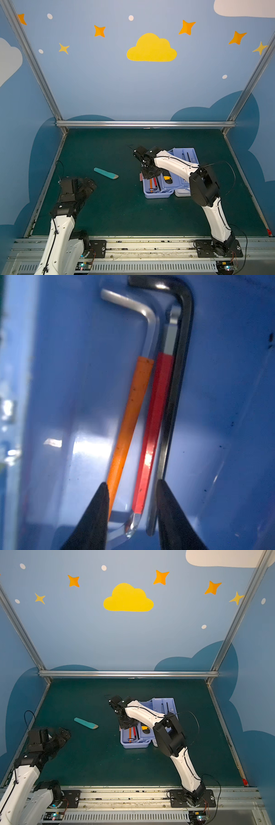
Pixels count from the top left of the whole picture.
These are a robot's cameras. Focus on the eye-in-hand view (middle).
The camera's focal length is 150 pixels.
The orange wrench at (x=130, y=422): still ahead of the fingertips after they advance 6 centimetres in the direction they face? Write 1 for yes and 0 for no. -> 0
